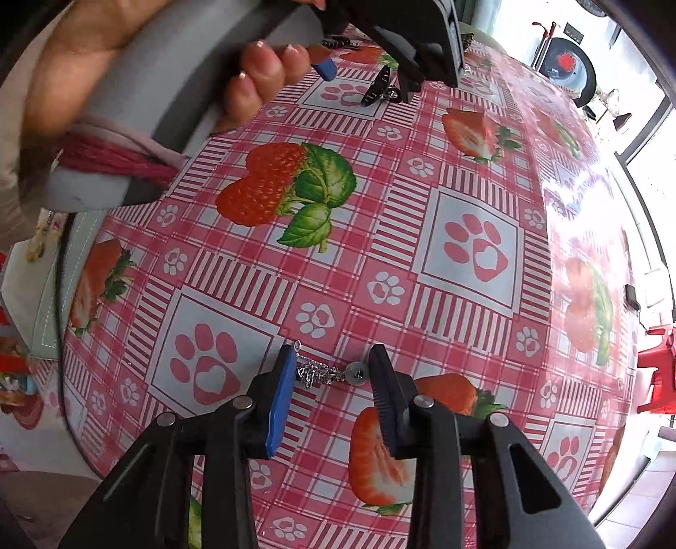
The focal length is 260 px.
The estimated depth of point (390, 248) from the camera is 14.2 centimeters.
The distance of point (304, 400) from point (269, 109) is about 22.6 centimeters.
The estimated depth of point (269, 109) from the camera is 18.5 centimeters.
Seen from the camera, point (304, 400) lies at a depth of 12.1 centimeters.
